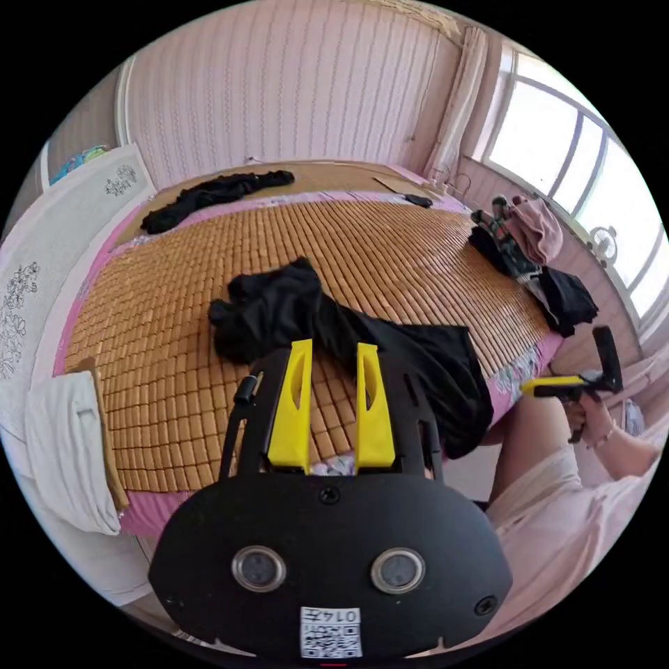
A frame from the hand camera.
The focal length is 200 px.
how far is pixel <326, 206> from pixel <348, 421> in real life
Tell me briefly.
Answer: Between pixel <348, 421> and pixel <326, 206>, the distance is 855 millimeters.
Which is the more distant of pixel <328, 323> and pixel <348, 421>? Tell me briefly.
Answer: Depth comparison of pixel <328, 323> and pixel <348, 421>: the farther is pixel <328, 323>.
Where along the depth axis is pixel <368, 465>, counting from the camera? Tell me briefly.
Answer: Seen from the camera, pixel <368, 465> lies at a depth of 61 millimeters.
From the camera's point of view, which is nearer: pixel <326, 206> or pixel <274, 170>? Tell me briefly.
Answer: From the camera's viewpoint, the closer of pixel <326, 206> and pixel <274, 170> is pixel <326, 206>.
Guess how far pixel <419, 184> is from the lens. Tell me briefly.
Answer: Pixel <419, 184> lies at roughly 1226 millimeters from the camera.
